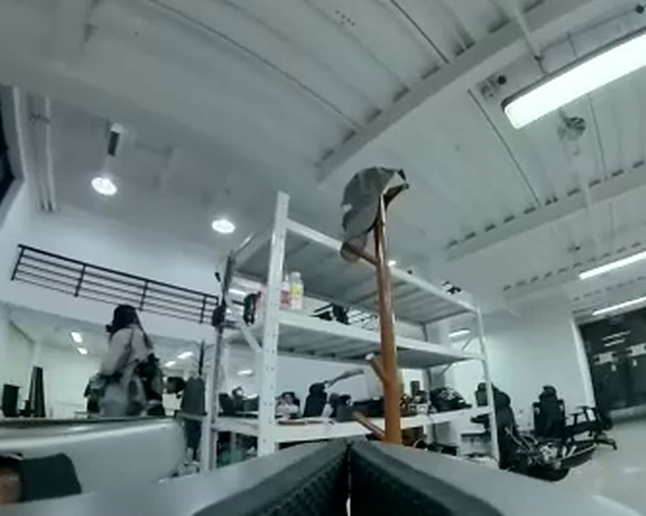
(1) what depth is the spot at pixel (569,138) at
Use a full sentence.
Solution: From the lens, the spot at pixel (569,138) is about 1.40m away.
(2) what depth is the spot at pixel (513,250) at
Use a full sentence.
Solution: From the lens, the spot at pixel (513,250) is about 3.32m away.
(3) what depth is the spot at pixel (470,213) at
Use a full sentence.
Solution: From the lens, the spot at pixel (470,213) is about 2.79m away.
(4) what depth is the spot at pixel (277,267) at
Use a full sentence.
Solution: From the lens, the spot at pixel (277,267) is about 1.12m away.
